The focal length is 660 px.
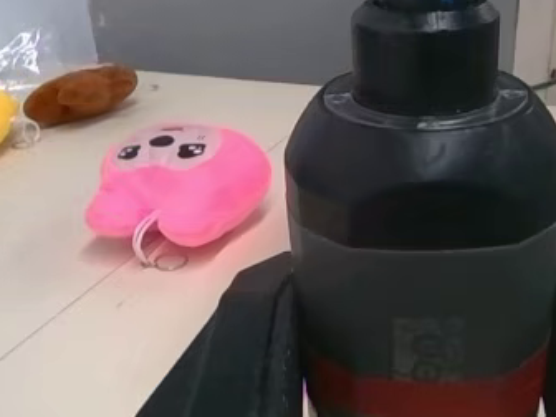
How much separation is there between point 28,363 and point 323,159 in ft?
0.804

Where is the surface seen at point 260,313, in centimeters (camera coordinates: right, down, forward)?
(-0.2, 1.2, 7.7)

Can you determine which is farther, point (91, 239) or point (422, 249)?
point (91, 239)

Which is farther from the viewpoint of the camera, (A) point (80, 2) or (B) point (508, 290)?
(A) point (80, 2)

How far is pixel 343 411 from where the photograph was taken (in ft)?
0.267

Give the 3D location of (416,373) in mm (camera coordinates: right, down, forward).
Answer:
(16, 19, 73)

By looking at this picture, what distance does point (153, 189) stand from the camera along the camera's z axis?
1.110 ft

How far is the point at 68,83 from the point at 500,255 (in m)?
0.563

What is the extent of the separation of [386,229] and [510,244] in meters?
0.013

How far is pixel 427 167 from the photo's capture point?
66 millimetres

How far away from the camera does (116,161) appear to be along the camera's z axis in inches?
14.05

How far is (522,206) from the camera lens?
6.6cm

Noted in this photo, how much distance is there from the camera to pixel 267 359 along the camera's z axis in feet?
0.227

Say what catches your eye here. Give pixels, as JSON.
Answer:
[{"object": "red band", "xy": [427, 401]}]

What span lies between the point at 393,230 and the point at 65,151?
49.3cm

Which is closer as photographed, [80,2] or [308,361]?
[308,361]

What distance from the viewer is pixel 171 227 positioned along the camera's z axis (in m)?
0.328

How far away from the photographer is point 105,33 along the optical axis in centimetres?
92.1
